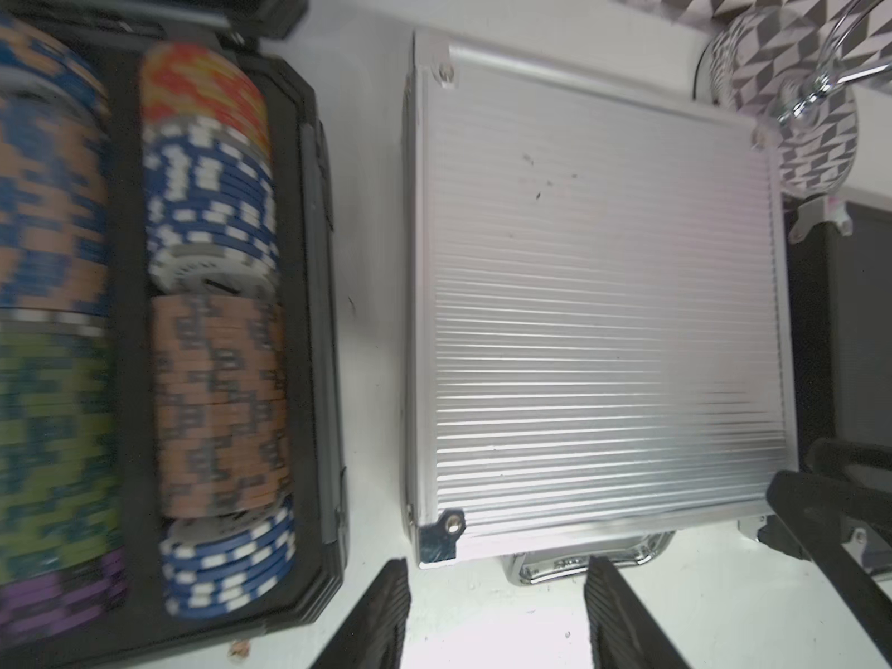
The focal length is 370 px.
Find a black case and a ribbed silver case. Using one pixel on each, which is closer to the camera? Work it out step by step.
Black case: at (136, 633), depth ≈ 12.3 cm
Ribbed silver case: at (604, 414), depth ≈ 16.7 cm
Compare the depths: 12.3 < 16.7
Closer: black case
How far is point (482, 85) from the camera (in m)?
0.165
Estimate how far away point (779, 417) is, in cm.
19.6
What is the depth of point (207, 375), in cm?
11.9
